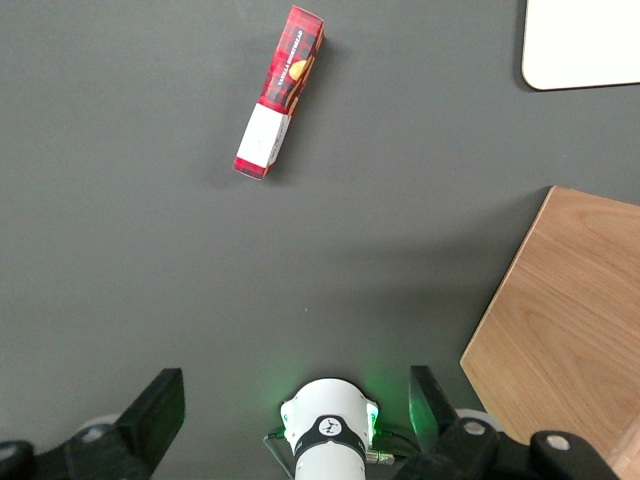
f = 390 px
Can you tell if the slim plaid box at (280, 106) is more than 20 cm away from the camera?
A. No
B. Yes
B

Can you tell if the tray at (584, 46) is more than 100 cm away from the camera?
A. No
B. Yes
A

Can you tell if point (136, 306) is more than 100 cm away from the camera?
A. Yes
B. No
B

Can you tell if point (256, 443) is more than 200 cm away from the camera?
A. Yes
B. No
B

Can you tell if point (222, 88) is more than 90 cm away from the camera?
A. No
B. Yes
A

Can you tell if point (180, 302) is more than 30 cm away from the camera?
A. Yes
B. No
A

